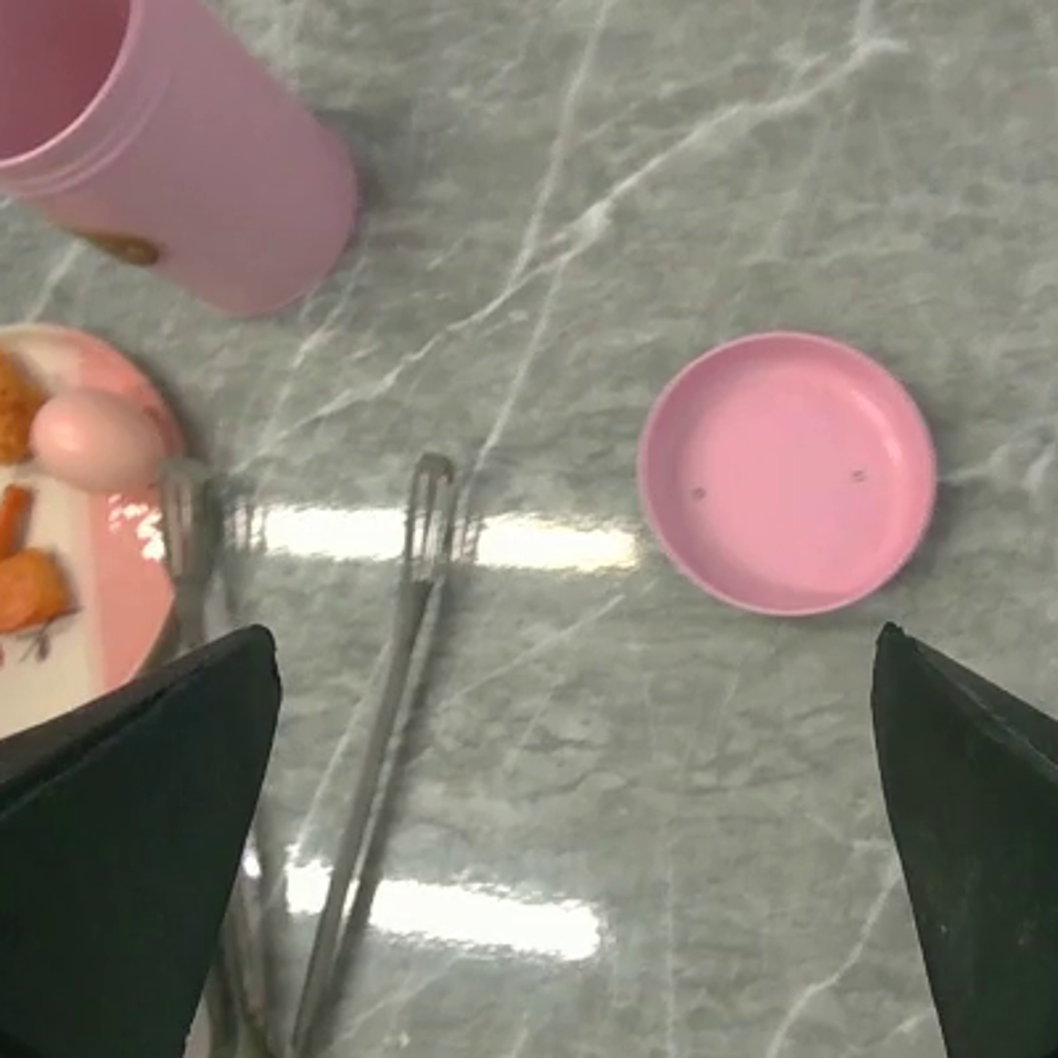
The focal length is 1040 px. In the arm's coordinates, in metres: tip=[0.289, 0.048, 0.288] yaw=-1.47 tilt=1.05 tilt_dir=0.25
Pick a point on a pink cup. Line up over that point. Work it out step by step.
Pink cup: at (64, 70)
Where the gripper would land: (774, 679)
Gap right in the picture ≈ -0.274 m
Gap up in the picture ≈ 0.249 m
Picture right, in the arm's axes = (cos(yaw), sin(yaw)) = (cos(-1.47), sin(-1.47)) = (0.101, -0.995)
Picture up, in the arm's axes = (-sin(yaw), cos(yaw)) = (0.995, 0.101)
Move = gap right × picture right + gap up × picture up = -0.274 × (0.101, -0.995) + 0.249 × (0.995, 0.101) = (0.220, 0.298) m
New position = tip + move = (0.289, 0.048) + (0.220, 0.298) = (0.509, 0.346) m
Length of the move = √(0.220² + 0.298²) = 0.370 m
Lined up before moving (within 0.02 m)? 0.370 ≥ 0.02, so no
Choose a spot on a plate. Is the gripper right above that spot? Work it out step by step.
Plate: at (35, 678)
Where the gripper would land: (774, 679)
Gap right in the picture ≈ -0.347 m
Gap up in the picture ≈ 0.001 m
Picture right, in the arm's axes = (cos(yaw), sin(yaw)) = (cos(-1.47), sin(-1.47)) = (0.101, -0.995)
Picture up, in the arm's axes = (-sin(yaw), cos(yaw)) = (0.995, 0.101)
Move = gap right × picture right + gap up × picture up = -0.347 × (0.101, -0.995) + 0.001 × (0.995, 0.101) = (-0.034, 0.345) m
New position = tip + move = (0.289, 0.048) + (-0.034, 0.345) = (0.255, 0.393) m
Length of the move = √((-0.034)² + 0.345²) = 0.347 m
Lined up (within 0.02 m)? 0.347 ≥ 0.02, so no
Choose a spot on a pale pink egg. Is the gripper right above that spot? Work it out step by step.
Pale pink egg: at (93, 437)
Where the gripper would land: (774, 679)
Gap right in the picture ≈ -0.287 m
Gap up in the picture ≈ 0.104 m
Picture right, in the arm's axes = (cos(yaw), sin(yaw)) = (cos(-1.47), sin(-1.47)) = (0.101, -0.995)
Picture up, in the arm's axes = (-sin(yaw), cos(yaw)) = (0.995, 0.101)
Move = gap right × picture right + gap up × picture up = -0.287 × (0.101, -0.995) + 0.104 × (0.995, 0.101) = (0.074, 0.296) m
New position = tip + move = (0.289, 0.048) + (0.074, 0.296) = (0.363, 0.344) m
Length of the move = √(0.074² + 0.296²) = 0.305 m
Lined up (within 0.02 m)? 0.305 ≥ 0.02, so no
